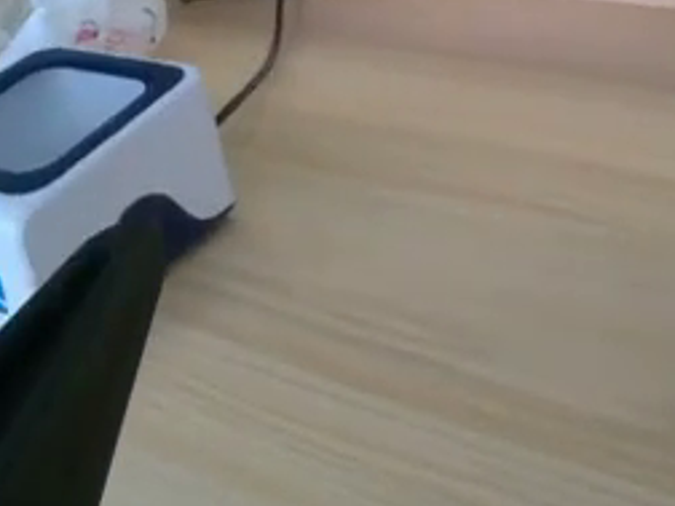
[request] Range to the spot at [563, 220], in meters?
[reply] Approximately 0.37 m.
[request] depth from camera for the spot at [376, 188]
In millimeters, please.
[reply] Approximately 411 mm.
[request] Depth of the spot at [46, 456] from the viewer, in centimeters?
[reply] Approximately 9 cm.
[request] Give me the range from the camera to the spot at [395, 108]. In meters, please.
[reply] Approximately 0.48 m.
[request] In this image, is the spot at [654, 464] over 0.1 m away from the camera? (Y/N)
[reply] Y.
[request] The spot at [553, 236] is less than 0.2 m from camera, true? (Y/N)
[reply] N.
